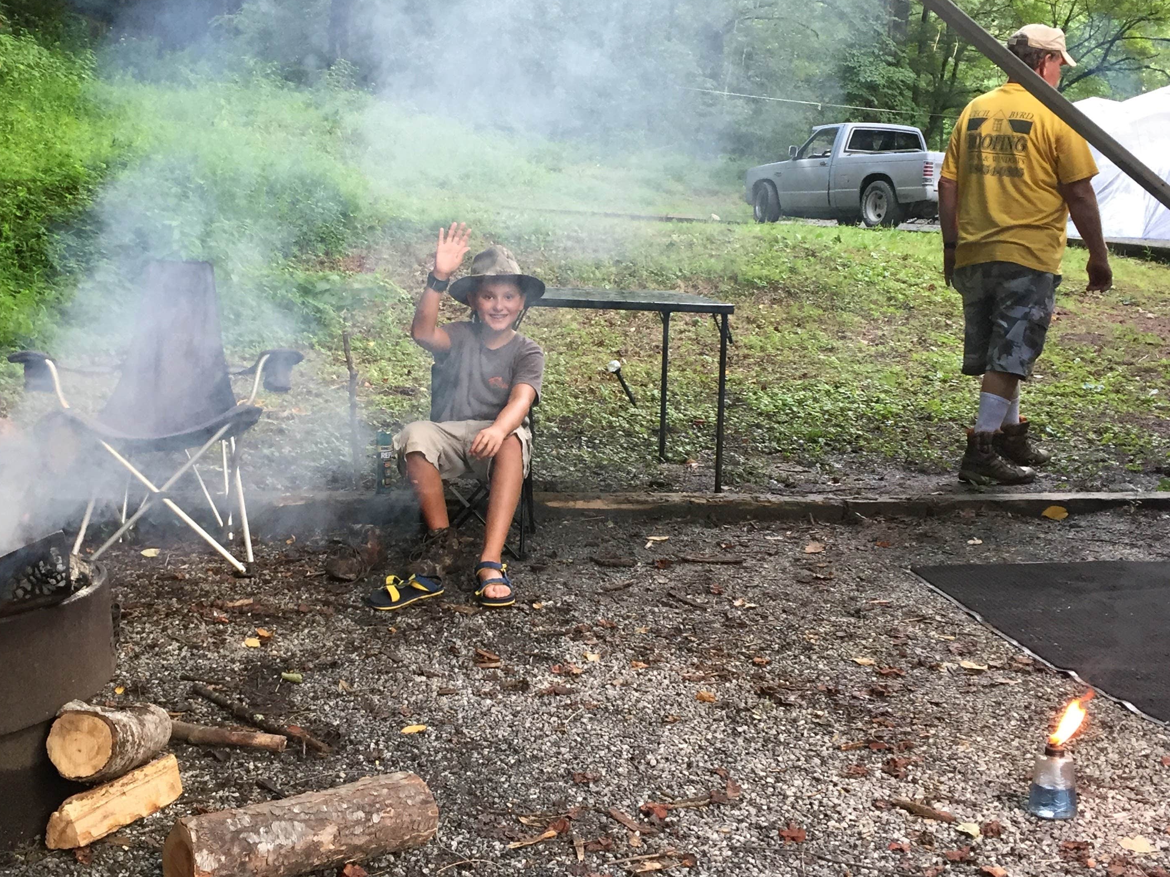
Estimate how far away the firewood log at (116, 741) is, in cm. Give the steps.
Edges: (47, 737), (168, 743)
Real size ≈ 26.1 cm
Apparent size = √((168 − 47)² + (743 − 737)²) = 121 px
Focal length ≈ 1050 px
Distance from the camera = focal length × real size ÷ apparent size = 1050 × 26.1 ÷ 121 = 226.5 cm
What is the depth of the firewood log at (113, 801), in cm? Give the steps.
Edges: (46, 836), (180, 777)
Real size ≈ 31.5 cm
Apparent size = √((180 − 46)² + (836 − 777)²) = 146 px
Distance from the camera = focal length × real size ÷ apparent size = 1050 × 31.5 ÷ 146 = 226.5 cm
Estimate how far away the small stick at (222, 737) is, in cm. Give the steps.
Edges: (172, 730), (286, 746)
Real size ≈ 28.8 cm
Apparent size = √((286 − 172)² + (746 − 730)²) = 115 px
Distance from the camera = focal length × real size ÷ apparent size = 1050 × 28.8 ÷ 115 = 263.0 cm
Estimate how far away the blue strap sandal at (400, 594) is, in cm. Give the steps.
Edges: (366, 604), (438, 580)
Real size ≈ 25.9 cm
Apparent size = √((438 − 366)² + (604 − 580)²) = 76 px
Distance from the camera = focal length × real size ÷ apparent size = 1050 × 25.9 ÷ 76 = 357.8 cm
